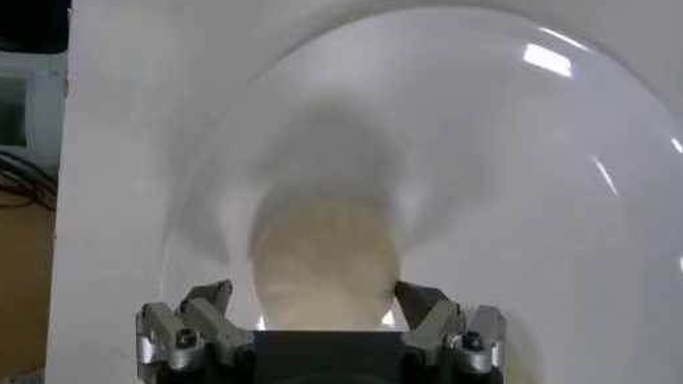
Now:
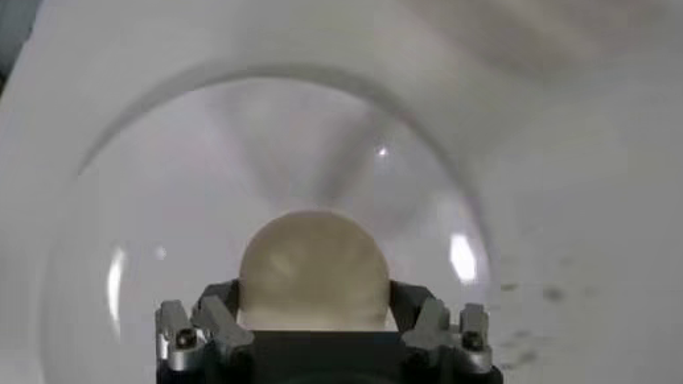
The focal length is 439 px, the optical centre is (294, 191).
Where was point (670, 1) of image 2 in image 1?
out of view
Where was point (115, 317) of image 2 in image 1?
hidden
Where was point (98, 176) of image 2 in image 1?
[195, 215]
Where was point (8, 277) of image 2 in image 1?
[134, 365]
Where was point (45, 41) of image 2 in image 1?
[88, 92]
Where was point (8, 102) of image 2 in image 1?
[71, 171]
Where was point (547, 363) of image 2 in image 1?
out of view
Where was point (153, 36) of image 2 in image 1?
[199, 43]
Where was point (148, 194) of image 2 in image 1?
[255, 218]
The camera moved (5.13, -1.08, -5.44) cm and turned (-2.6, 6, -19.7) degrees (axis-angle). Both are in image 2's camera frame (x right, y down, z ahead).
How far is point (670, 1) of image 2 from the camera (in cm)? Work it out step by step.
Match in image 1: out of view, so can't triangulate
Depth by eye ≈ 36.2 cm
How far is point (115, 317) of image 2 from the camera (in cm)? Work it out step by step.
Match in image 1: hidden, so can't triangulate
Depth by eye ≈ 31.2 cm
